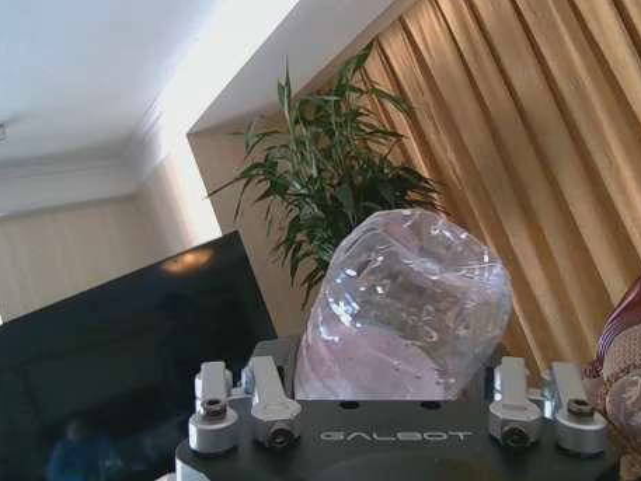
If I drew a straight line from the black screen near (91, 365) to the spot at (103, 104), how long would it be? Report lengths in m.

About 1.29m apart.

the spot at (103, 104) or the black screen near (91, 365) nearer to camera

It looks like the black screen near (91, 365) is nearer.

Need depth of the spot at (313, 170) from the camera. Report lengths in m.

That's 2.17m.

How far from the camera would you say the spot at (610, 42) is? Report lengths in m.

Around 2.01m.

Compared with the spot at (69, 269), is the spot at (634, 435) closer to the camera? Reply YES or NO.

YES

So how far away from us is the spot at (638, 229) in this picture? Report lengths in m.

2.08m from the camera.

Range to the spot at (86, 379)? Report lengths in m.

Close to 2.36m.

